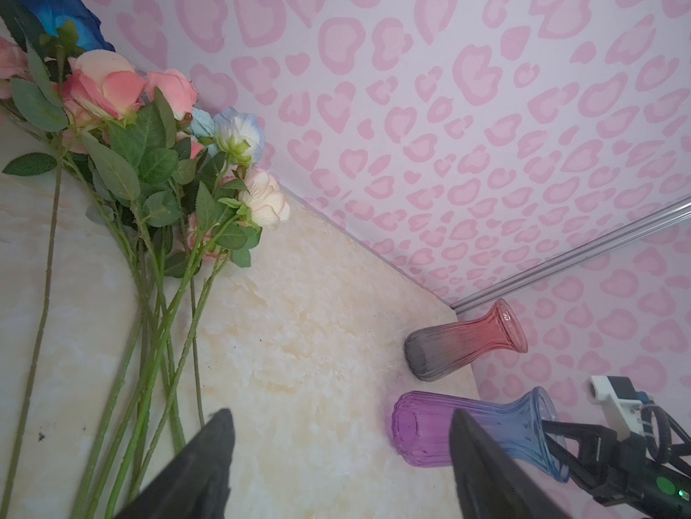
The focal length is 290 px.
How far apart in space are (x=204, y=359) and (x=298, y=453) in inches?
6.34

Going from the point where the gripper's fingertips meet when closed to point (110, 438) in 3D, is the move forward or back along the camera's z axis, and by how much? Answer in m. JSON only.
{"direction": "forward", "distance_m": 0.151}

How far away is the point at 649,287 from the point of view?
0.71m

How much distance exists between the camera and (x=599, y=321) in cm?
74.8

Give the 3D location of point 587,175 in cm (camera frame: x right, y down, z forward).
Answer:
(52.6, -17.1, 64.4)

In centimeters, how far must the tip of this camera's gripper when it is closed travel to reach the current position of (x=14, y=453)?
27.3

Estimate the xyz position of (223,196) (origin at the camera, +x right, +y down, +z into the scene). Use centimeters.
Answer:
(-15.8, -7.5, 37.0)

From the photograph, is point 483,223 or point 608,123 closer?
point 608,123

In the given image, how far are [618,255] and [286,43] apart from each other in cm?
91.2

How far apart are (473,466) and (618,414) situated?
46.3 cm

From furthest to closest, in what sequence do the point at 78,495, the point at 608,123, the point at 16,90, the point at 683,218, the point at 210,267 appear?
the point at 683,218 → the point at 608,123 → the point at 210,267 → the point at 16,90 → the point at 78,495

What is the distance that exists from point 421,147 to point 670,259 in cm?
66.0

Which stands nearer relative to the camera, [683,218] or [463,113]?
[463,113]

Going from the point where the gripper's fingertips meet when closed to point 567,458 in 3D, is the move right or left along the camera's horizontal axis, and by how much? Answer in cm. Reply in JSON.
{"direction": "right", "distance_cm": 28.4}

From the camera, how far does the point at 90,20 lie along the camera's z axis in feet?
0.95

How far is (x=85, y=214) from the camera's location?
30.5cm

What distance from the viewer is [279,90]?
47.8 centimetres

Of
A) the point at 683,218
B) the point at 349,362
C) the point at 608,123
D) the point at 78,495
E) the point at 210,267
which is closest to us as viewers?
the point at 78,495

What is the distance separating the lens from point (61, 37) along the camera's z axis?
0.27m

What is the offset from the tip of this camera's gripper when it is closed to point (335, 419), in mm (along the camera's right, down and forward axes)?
(-13, 168, 331)

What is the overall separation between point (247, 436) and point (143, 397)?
122 millimetres

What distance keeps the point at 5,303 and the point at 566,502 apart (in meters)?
1.01

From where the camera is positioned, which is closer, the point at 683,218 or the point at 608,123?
the point at 608,123

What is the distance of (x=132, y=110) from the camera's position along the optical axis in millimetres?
306

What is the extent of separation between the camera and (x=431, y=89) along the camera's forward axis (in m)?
0.49

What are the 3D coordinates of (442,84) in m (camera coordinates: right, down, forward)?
(0.161, -0.274, 0.490)

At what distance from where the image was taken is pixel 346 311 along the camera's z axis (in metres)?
0.56
